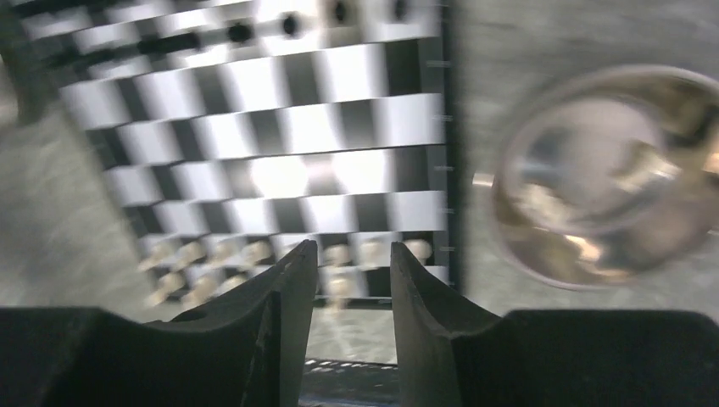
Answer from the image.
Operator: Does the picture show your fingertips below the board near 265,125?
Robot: yes
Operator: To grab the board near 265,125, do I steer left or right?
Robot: left
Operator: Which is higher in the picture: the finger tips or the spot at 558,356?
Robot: the finger tips
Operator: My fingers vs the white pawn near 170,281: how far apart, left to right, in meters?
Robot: 0.170 meters to the left
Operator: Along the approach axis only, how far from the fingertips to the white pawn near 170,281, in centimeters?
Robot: approximately 7.4 centimeters
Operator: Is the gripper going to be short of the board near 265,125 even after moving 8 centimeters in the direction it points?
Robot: yes
